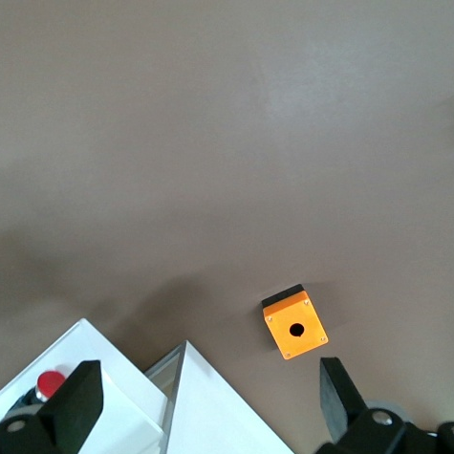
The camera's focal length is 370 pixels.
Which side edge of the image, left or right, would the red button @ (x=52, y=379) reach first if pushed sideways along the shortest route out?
left
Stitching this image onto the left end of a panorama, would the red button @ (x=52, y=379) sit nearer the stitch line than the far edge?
no
